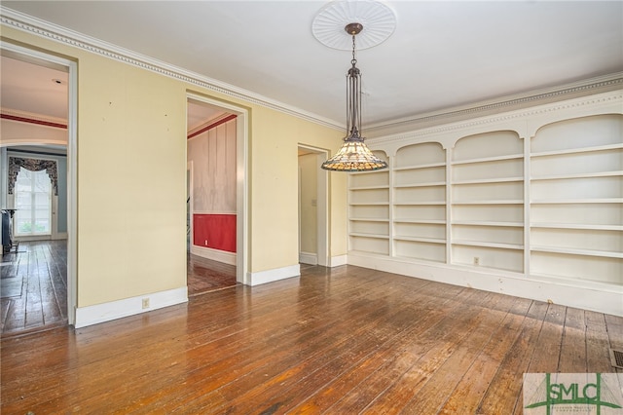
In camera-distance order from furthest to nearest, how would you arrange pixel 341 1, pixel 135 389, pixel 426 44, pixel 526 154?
pixel 526 154
pixel 426 44
pixel 341 1
pixel 135 389

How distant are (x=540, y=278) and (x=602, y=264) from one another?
2.16ft

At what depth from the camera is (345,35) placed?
8.72 ft

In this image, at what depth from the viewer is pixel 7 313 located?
9.95 feet

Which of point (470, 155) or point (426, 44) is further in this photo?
point (470, 155)

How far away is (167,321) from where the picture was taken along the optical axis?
291 cm

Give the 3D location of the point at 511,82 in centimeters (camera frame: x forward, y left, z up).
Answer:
(372, -268, 167)

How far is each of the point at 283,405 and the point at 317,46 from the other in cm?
312

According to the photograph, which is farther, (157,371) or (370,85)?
(370,85)

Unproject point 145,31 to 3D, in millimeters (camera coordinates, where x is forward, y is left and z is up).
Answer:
(2666, 1594, 1687)

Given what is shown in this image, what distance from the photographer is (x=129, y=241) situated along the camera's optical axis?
10.1 feet

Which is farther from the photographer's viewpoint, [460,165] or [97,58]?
[460,165]

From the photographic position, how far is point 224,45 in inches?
114

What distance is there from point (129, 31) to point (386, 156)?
14.1 feet

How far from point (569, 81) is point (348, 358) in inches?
176

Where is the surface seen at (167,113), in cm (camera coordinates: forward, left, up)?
(339, 175, 115)

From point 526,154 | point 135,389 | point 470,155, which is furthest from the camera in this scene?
point 470,155

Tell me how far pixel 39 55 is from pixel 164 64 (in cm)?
108

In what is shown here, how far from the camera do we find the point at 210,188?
625 cm

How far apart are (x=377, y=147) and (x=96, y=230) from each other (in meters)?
4.58

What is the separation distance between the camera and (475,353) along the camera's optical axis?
2.32 metres

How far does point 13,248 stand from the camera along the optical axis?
7.38 metres

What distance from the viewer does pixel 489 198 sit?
14.1ft
